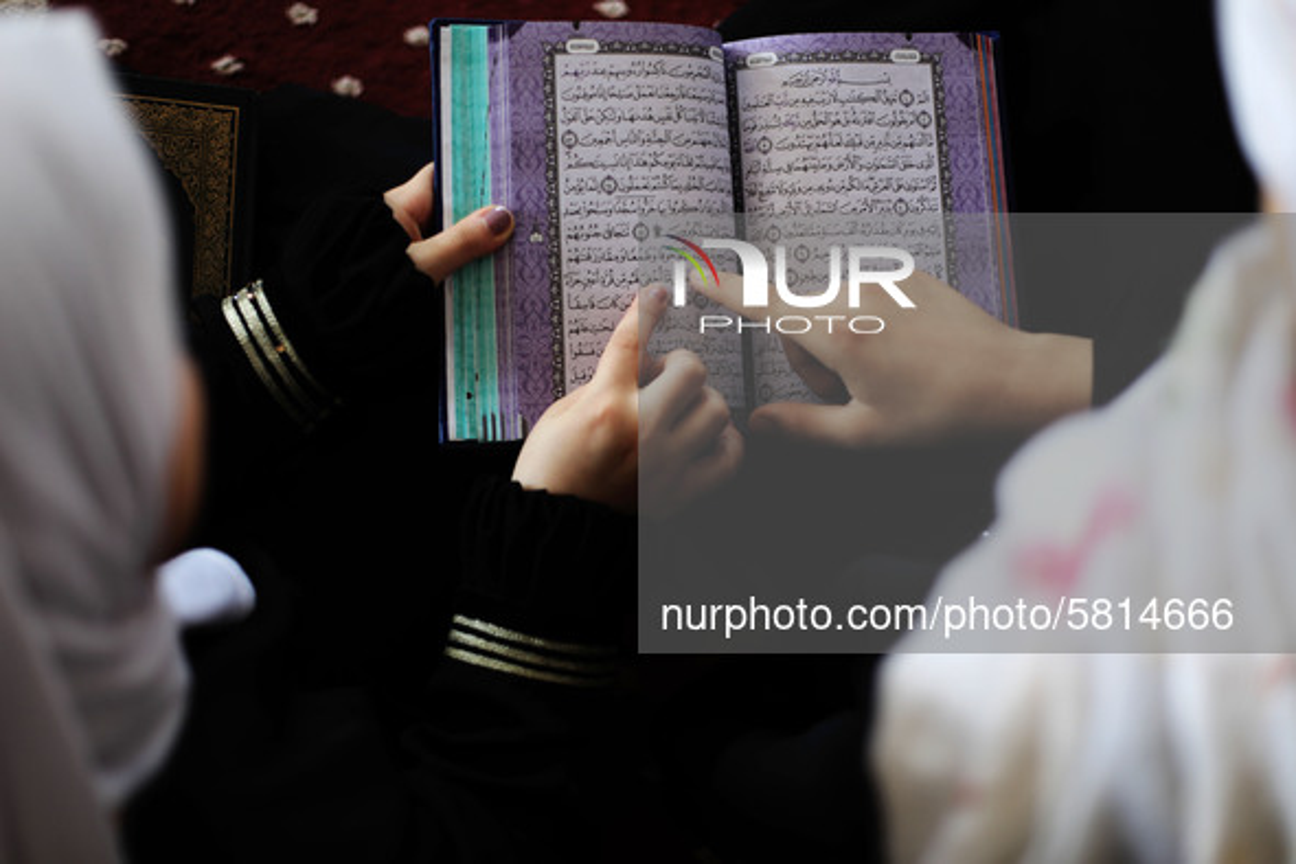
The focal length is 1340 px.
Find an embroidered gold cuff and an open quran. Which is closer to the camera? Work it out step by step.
Embroidered gold cuff: at (529, 654), depth ≈ 57.7 cm
Open quran: at (687, 180), depth ≈ 65.6 cm
Depths: 57.7 < 65.6
Closer: embroidered gold cuff
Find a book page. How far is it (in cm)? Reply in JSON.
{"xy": [867, 161], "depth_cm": 67.5}
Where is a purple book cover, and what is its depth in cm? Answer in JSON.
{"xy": [689, 49], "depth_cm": 66.3}
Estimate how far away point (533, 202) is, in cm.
66.4
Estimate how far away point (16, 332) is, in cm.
36.9
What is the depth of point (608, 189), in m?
0.66
